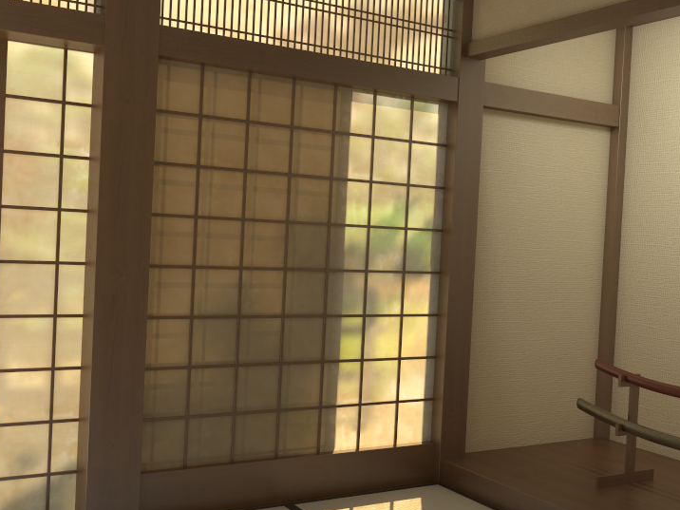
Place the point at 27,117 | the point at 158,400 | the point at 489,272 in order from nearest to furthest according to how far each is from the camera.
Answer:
the point at 27,117 → the point at 158,400 → the point at 489,272

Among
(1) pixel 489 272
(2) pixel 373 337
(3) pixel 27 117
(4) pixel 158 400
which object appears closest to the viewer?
(3) pixel 27 117

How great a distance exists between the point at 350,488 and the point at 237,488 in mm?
689

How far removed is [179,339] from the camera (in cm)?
417

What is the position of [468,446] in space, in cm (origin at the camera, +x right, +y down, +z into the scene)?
(78, 117, 513)

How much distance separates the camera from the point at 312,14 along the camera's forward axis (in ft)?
14.7

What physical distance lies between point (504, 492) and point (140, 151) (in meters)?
2.57

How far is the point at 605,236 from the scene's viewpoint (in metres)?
5.65

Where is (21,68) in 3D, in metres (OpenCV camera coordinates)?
(-1.45, -0.85, 3.84)

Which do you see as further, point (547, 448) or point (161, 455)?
point (547, 448)

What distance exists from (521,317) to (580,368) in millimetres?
646

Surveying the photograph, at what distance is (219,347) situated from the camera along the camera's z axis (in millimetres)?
4279

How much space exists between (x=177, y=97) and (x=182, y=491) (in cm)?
194

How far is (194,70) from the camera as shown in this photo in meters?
4.14

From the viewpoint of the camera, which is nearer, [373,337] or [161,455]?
[161,455]

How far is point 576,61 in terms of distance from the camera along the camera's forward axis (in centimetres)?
545

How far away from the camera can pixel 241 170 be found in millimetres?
4290

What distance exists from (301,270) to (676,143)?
257 cm

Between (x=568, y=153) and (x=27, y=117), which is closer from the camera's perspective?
(x=27, y=117)

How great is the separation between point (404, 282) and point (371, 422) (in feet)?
2.67

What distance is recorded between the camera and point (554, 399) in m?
5.48

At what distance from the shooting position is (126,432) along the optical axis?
3955 mm

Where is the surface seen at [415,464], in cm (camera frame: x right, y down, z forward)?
(44, 122, 489)
